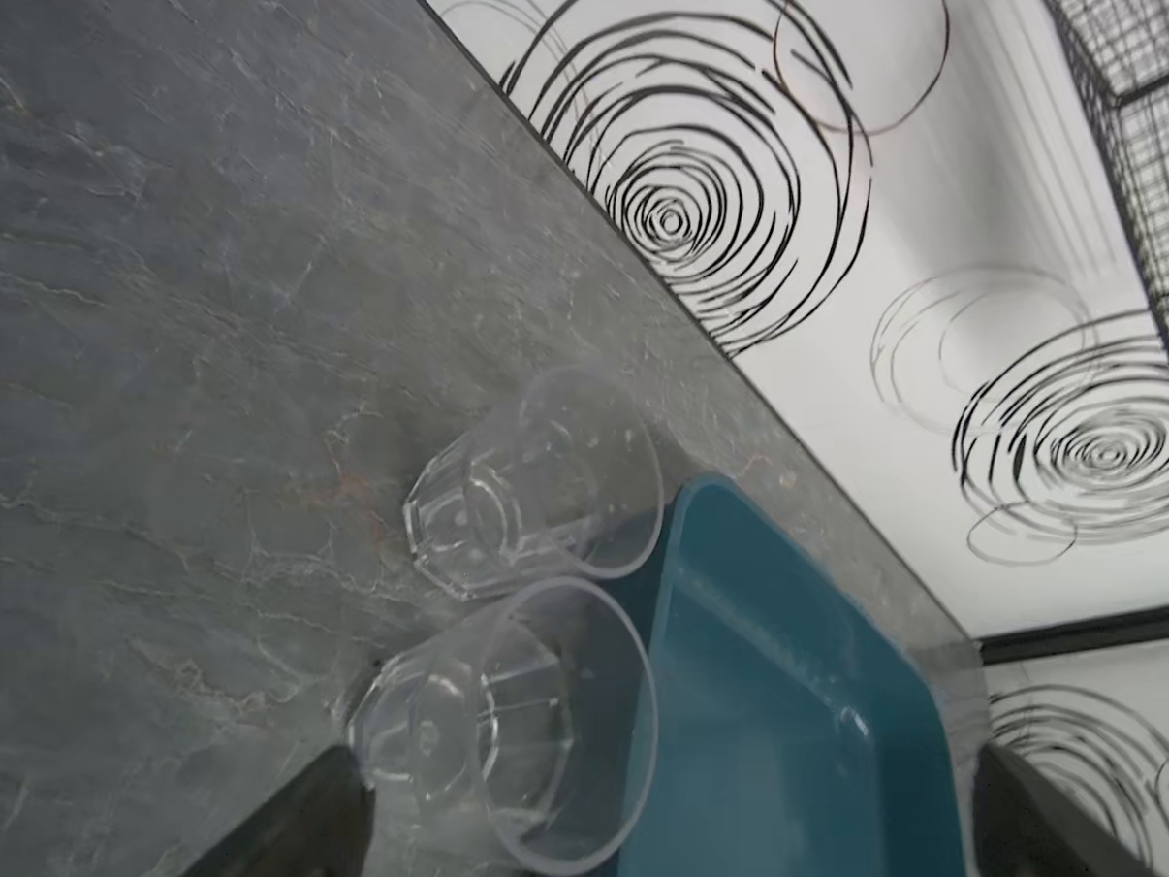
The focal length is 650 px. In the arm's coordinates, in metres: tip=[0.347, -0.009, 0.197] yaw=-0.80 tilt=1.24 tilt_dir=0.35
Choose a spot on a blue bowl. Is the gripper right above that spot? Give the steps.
Blue bowl: pixel (790, 860)
Spot straight below the gripper: (170, 826)
Gap right in the picture ~ 0.350 m
Gap up in the picture ~ -0.011 m
Picture right, in the arm's axes = (cos(yaw), sin(yaw)) = (cos(-0.80), sin(-0.80)) = (0.697, -0.717)
Picture up, in the arm's axes = (-sin(yaw), cos(yaw)) = (0.717, 0.697)
Move = gap right * picture right + gap up * picture up = 0.350 * (0.697, -0.717) + (-0.011) * (0.717, 0.697) = (0.236, -0.259) m
Goal = tip + move = (0.347, -0.009) + (0.236, -0.259) = (0.583, -0.268) m
Distance to move = sqrt(0.236**2 + (-0.259)**2) = 0.350 m
Lined up (within 0.02 m)? 0.350 >= 0.02, so no
